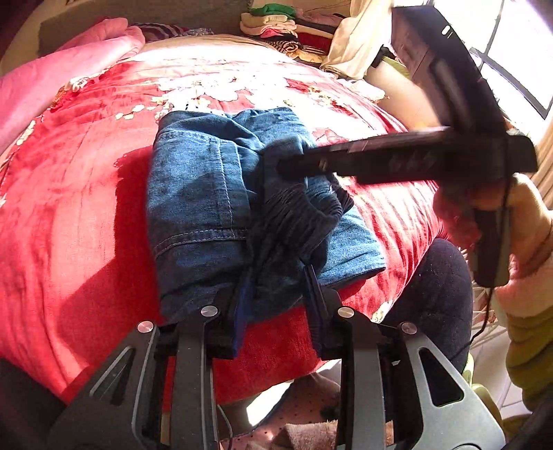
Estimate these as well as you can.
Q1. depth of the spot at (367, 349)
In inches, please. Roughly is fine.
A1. It's about 2 in away.

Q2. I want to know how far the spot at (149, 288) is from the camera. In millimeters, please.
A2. Close to 127 mm.

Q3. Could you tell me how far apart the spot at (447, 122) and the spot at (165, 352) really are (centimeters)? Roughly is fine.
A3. Estimated: 19 cm.

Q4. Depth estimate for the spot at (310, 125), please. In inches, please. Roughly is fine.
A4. Around 12 in.

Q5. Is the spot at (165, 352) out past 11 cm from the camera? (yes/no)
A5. no

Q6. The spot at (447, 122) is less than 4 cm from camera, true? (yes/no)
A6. no

